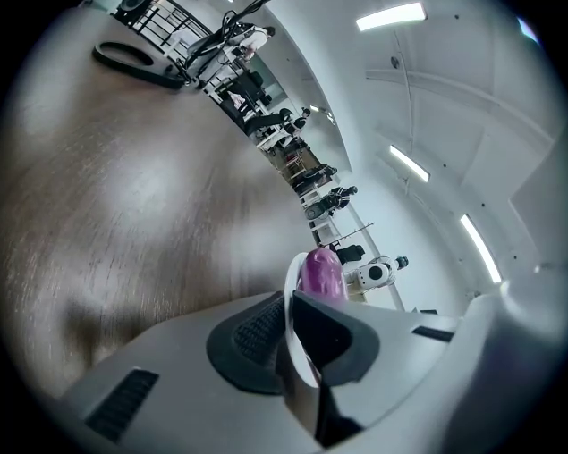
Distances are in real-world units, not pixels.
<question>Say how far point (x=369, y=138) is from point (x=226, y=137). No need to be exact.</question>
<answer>4.39 m.</answer>
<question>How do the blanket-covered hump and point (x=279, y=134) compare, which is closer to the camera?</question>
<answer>I can't find the blanket-covered hump in this picture.</answer>
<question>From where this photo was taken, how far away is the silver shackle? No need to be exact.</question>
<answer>I'd need a view that shows the silver shackle, and this one doesn't.</answer>
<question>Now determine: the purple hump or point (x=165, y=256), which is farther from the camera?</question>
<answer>The purple hump.</answer>
